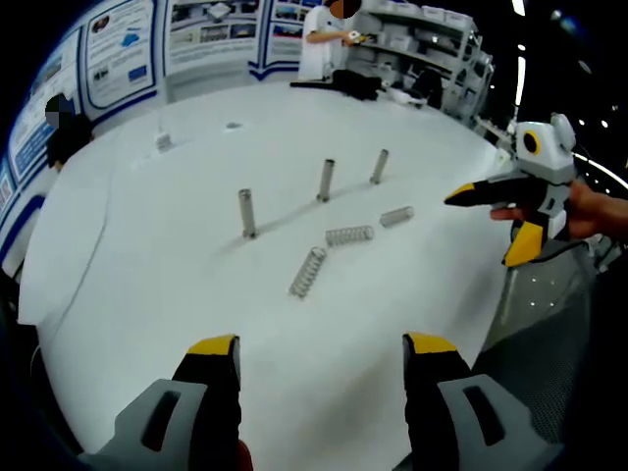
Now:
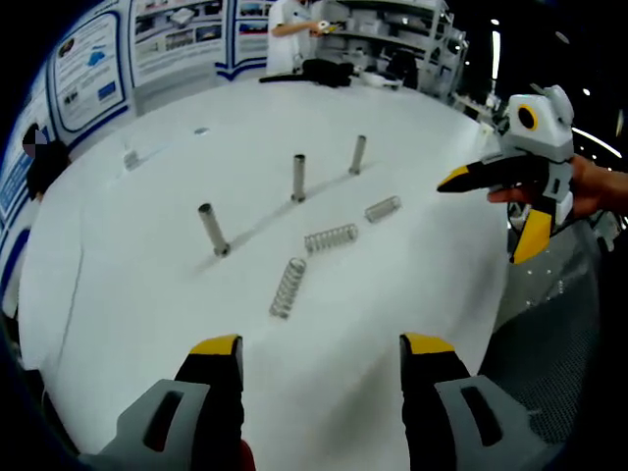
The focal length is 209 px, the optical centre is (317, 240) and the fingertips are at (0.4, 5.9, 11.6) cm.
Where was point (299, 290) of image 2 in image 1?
[317, 276]
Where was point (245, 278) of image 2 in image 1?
[270, 260]
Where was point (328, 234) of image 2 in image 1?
[347, 231]
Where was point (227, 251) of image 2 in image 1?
[255, 235]
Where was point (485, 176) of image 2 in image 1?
[491, 195]
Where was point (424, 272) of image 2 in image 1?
[429, 276]
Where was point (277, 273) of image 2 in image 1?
[299, 259]
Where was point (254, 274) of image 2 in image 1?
[278, 257]
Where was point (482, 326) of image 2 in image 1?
[478, 330]
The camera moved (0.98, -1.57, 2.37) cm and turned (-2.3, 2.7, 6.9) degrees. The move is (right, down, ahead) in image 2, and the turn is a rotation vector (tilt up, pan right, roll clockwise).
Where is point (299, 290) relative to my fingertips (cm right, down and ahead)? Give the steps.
Same point in image 1: (317, 276)
Lens distortion: small
Without the rotation = (317, 276) rotated by (2.3, -2.7, -6.9) degrees = (311, 268)
Disparity in y = 268 - 290 = -22 px
Pixels from centre = 268 - 240 = 28 px
Depth = (focal length · move down - pixels from centre · move ahead) / disparity = (209 · (-1.57) - 28 · 2.37) / (-22) = (-328.13 - 66.36) / (-22) = -394.49 / (-22) = 17.9 cm
Right of the camera = (x - centre x) · depth / focal length = (299 - 317) · 17.9 / 209 = -1.5 cm
Down from the camera = (y - centre y) · depth / focal length = (290 - 240) · 17.9 / 209 = 4.3 cm
From the fingertips = (right, down, depth) - fingertips = (-1.5, 4.3, 17.9) - (0.4, 5.9, 11.6) = (-1.9, -1.6, 6.3) cm
Between the fingers? no
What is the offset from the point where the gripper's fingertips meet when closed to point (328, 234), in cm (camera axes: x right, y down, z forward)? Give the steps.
Same point in image 1: (347, 231)
Lens distortion: small
Without the rotation = (347, 231) rotated by (2.3, -2.7, -6.9) degrees = (335, 220)
Disparity in y = 220 - 234 = -14 px
Pixels from centre = 220 - 240 = -20 px
Depth = (focal length · move down - pixels from centre · move ahead) / disparity = (209 · (-1.57) - (-20) · 2.37) / (-14) = (-328.13 - (-47.4)) / (-14) = -280.73 / (-14) = 20.1 cm
Right of the camera = (x - centre x) · depth / focal length = (328 - 317) · 20.1 / 209 = 1.1 cm
Down from the camera = (y - centre y) · depth / focal length = (234 - 240) · 20.1 / 209 = -0.6 cm
From the fingertips = (right, down, depth) - fingertips = (1.1, -0.6, 20.1) - (0.4, 5.9, 11.6) = (0.7, -6.5, 8.5) cm
Between the fingers? no
